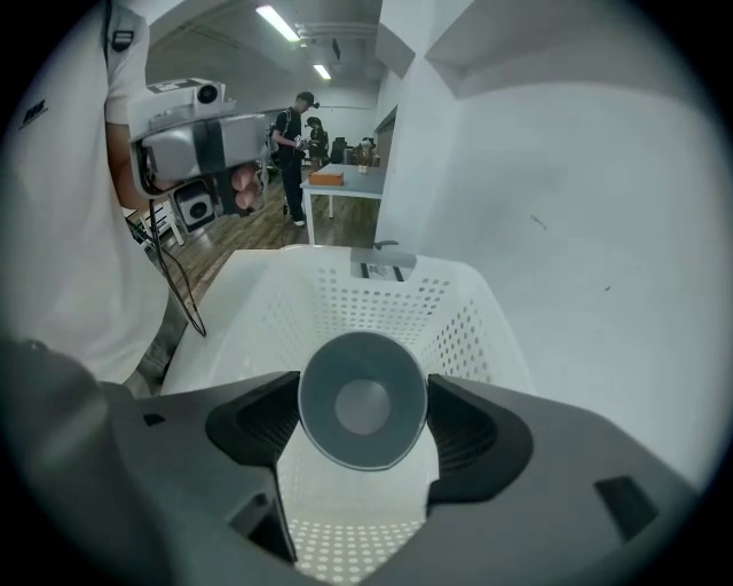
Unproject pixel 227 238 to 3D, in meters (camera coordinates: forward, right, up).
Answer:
(1.849, -1.831, 0.626)

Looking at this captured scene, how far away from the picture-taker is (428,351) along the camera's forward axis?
0.31 m

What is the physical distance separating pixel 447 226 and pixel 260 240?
6.864 ft

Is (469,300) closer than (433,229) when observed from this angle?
Yes

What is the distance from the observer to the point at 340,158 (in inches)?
196.34

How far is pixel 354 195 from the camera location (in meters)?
1.21

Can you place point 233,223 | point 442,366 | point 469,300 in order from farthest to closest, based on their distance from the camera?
point 233,223 → point 442,366 → point 469,300

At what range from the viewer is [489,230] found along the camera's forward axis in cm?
40.2

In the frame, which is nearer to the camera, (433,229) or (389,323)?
(389,323)

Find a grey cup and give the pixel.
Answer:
(363, 401)

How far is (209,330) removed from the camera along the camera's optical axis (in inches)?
12.77

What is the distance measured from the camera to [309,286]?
233mm

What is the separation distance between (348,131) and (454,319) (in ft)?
22.06

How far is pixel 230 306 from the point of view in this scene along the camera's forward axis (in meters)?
0.38

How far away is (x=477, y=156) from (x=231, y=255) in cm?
88.7

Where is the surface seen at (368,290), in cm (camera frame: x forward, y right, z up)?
(24.4, 0.2, -0.6)

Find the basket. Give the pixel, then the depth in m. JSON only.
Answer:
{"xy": [465, 314], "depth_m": 0.225}

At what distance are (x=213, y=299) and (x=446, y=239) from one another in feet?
2.70

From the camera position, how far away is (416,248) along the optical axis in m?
0.99
